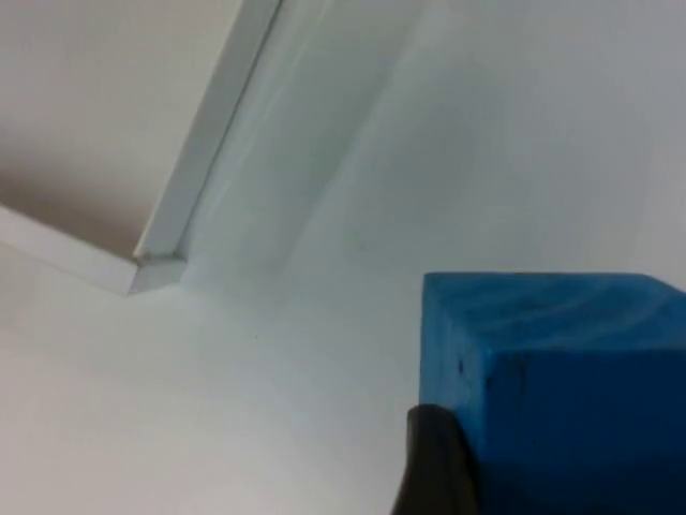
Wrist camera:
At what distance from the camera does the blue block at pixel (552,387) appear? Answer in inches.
3.9 inches

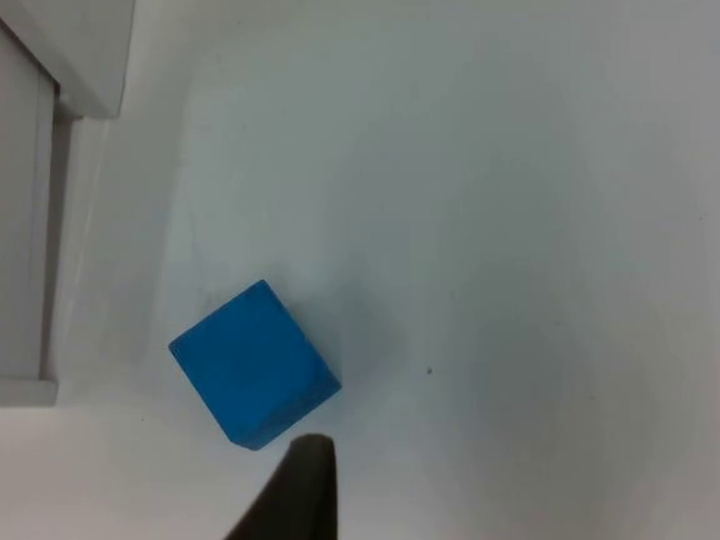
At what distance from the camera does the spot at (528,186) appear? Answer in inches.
14.8 inches

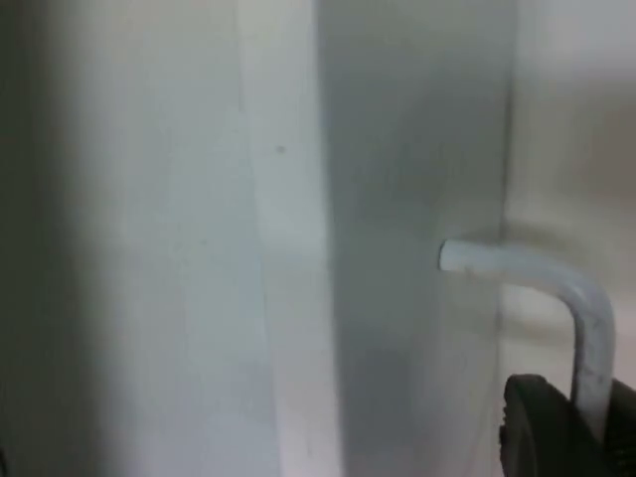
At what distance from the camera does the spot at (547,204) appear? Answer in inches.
5.6 inches

